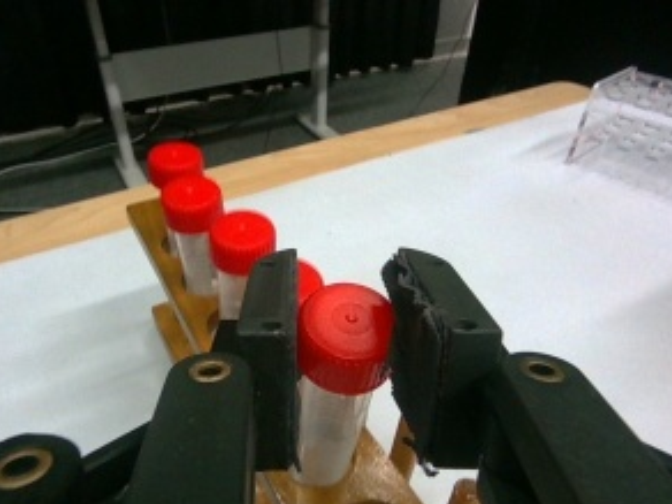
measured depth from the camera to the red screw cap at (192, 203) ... 0.164 m
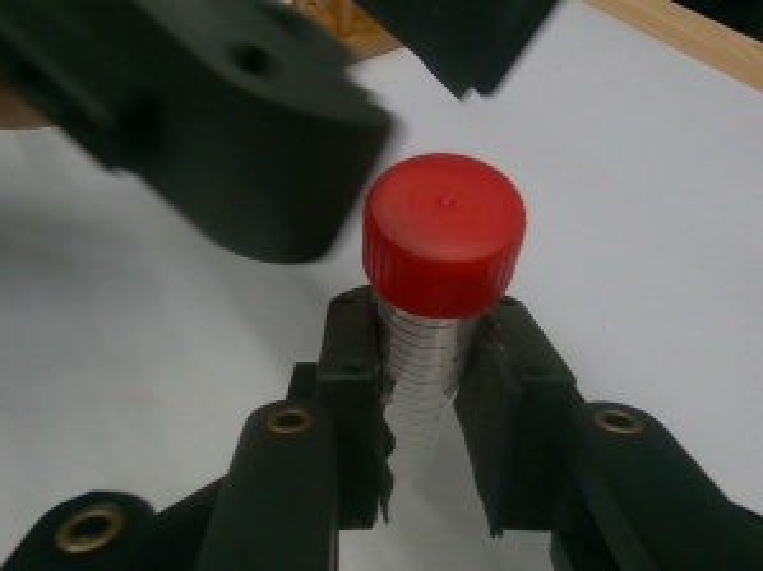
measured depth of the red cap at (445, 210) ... 0.064 m
